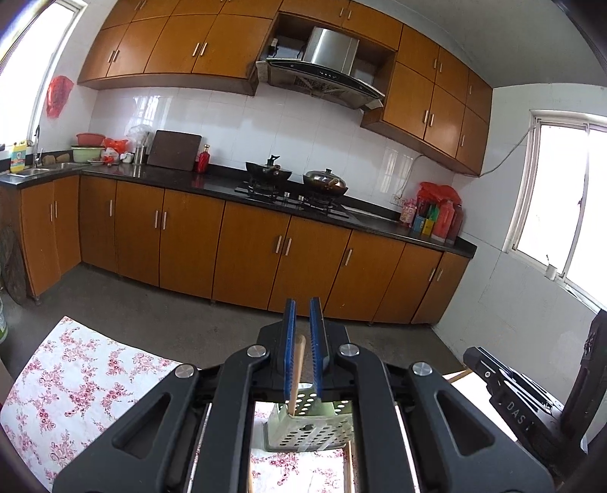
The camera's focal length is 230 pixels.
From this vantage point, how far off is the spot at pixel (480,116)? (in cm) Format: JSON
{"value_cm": 138}

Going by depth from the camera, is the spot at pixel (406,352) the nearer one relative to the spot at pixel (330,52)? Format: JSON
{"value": false}

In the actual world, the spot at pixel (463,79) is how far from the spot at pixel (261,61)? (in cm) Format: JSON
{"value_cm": 166}

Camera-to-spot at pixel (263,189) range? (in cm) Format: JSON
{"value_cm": 144}

